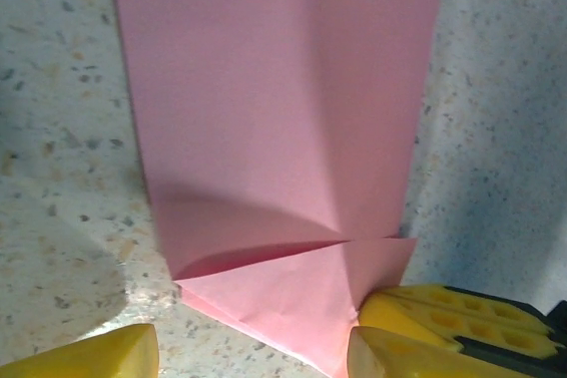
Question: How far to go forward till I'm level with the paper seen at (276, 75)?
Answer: 40mm

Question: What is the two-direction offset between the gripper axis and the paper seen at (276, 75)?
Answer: Right by 6mm, up by 56mm

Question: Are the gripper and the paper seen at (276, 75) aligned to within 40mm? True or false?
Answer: False

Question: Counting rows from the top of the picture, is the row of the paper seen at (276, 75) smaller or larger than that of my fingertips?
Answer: Smaller

